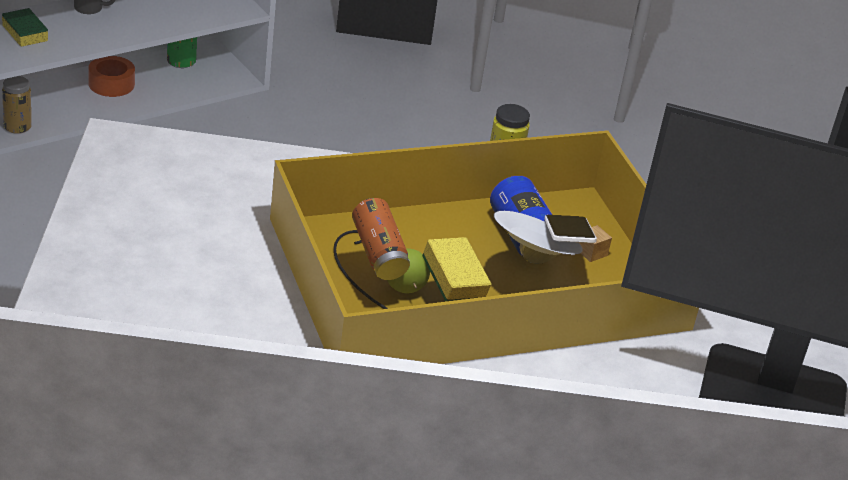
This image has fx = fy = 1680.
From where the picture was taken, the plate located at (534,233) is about 2.71m away.
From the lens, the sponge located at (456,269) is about 2.61m away.
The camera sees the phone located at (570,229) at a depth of 2.67m.
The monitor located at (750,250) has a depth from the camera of 2.46m.
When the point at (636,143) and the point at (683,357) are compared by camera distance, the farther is the point at (636,143).
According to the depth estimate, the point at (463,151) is 2.84m from the camera.
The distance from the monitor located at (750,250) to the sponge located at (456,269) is 0.45m.
